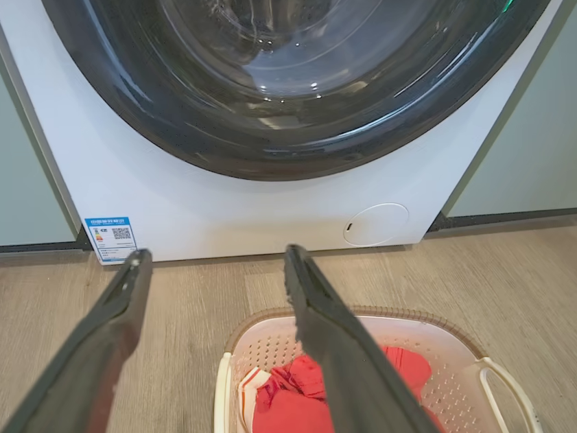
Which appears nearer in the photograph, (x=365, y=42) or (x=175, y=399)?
(x=365, y=42)

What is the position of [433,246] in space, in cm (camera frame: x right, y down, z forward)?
(28.8, 6.0, 74.1)

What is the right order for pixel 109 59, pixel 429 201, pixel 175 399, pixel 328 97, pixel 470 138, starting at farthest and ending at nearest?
1. pixel 429 201
2. pixel 470 138
3. pixel 175 399
4. pixel 328 97
5. pixel 109 59

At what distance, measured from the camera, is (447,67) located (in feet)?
1.291

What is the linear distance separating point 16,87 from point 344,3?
14.44 inches

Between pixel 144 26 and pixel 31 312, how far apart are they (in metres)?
0.496

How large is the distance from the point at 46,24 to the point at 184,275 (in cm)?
43.4

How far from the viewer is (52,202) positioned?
44.2cm

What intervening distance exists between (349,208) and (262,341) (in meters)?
0.263

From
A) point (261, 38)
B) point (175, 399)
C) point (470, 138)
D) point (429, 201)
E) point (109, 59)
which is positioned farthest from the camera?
point (429, 201)

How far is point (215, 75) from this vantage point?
1.197 feet

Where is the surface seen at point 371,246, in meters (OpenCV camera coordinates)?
(0.153, 0.057, 0.673)

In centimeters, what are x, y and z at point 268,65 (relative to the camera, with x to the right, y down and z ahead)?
(-2.3, -17.2, 38.3)

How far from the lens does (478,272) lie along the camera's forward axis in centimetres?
70.8

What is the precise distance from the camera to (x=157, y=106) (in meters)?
0.345

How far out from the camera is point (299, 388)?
0.426 m

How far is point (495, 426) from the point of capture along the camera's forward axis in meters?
0.372

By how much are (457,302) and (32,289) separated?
0.758 meters

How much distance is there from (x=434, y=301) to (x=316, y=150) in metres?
0.387

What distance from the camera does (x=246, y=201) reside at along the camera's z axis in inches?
20.08

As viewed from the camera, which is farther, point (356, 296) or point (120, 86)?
point (356, 296)

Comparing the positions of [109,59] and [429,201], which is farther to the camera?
[429,201]

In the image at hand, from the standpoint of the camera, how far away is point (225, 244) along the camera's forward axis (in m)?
0.577
